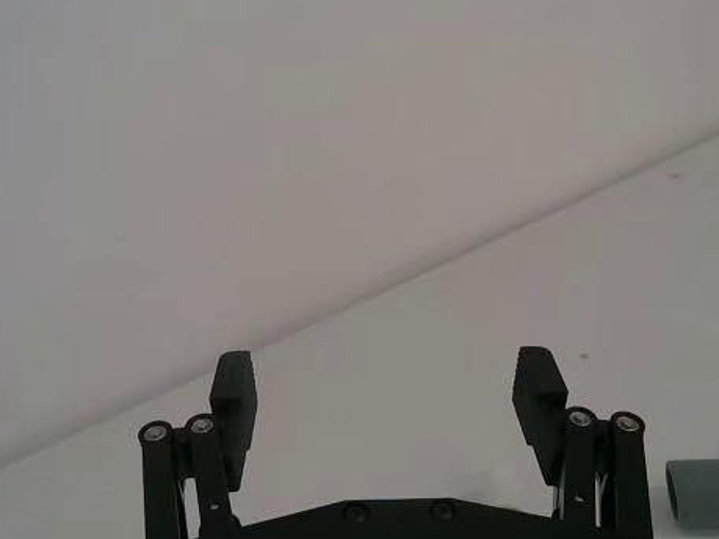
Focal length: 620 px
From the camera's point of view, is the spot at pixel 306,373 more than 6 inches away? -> Yes
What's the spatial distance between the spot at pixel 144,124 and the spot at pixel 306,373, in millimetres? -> Approx. 162 millimetres
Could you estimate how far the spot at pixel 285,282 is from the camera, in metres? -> Approx. 0.416 metres
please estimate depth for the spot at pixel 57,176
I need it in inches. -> Approx. 12.4 inches
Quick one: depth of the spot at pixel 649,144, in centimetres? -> Approx. 57.1 centimetres
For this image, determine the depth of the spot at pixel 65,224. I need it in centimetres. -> Approx. 32.5 centimetres
